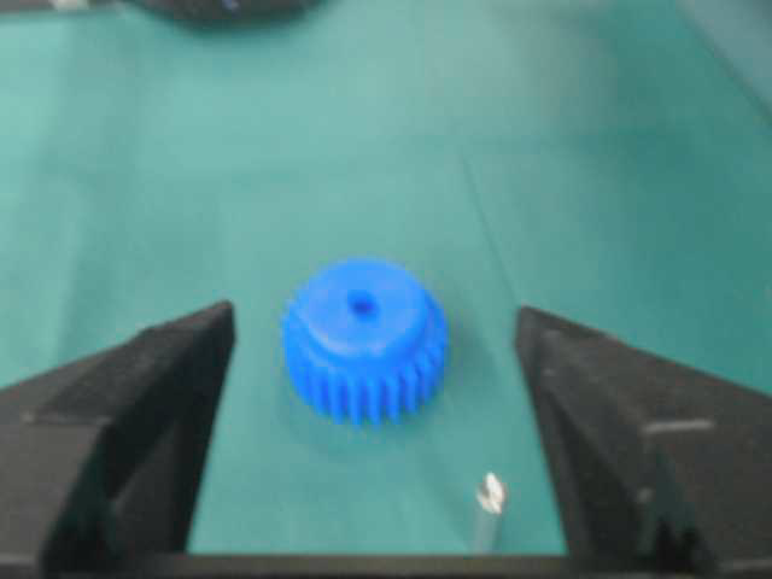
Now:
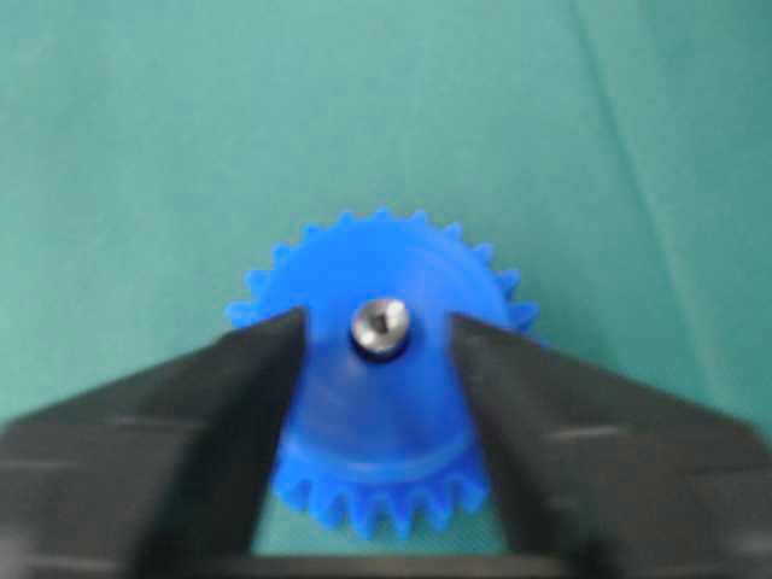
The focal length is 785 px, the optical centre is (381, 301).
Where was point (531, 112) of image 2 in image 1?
[450, 238]
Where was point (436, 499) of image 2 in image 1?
[391, 383]
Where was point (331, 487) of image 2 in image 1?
[340, 376]
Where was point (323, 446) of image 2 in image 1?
[338, 347]
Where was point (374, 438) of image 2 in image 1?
[362, 343]
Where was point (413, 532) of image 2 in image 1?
[381, 425]
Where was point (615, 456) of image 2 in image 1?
on the gripper
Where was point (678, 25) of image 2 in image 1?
[531, 200]
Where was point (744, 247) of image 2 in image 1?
[563, 300]
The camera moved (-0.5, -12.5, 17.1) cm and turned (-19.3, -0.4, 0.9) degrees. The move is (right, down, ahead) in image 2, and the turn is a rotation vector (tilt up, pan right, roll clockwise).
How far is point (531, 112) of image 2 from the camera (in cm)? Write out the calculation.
Same point in image 1: (450, 238)
Lens distortion: small
With the camera's turn undone = (450, 238) rotated by (19.3, 0.4, -0.9) degrees = (459, -48)
Disparity in y = -48 − 112 = -160 px
Pixels from centre = -48 − 301 = -349 px
Depth = (focal length × move down − pixels from centre × move ahead) / disparity = (785 × (-12.5) − (-349) × 17.1) / (-160) = (-9812.5 − (-5967.9)) / (-160) = -3844.6 / (-160) = 24.0 cm
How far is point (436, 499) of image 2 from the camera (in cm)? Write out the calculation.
Same point in image 1: (391, 383)
Lens distortion: small
With the camera's turn undone = (391, 383) rotated by (19.3, 0.4, -0.9) degrees = (396, 115)
Disparity in y = 115 − 499 = -384 px
Pixels from centre = 115 − 301 = -186 px
Depth = (focal length × move down − pixels from centre × move ahead) / disparity = (785 × (-12.5) − (-186) × 17.1) / (-384) = (-9812.5 − (-3180.6)) / (-384) = -6631.9 / (-384) = 17.3 cm
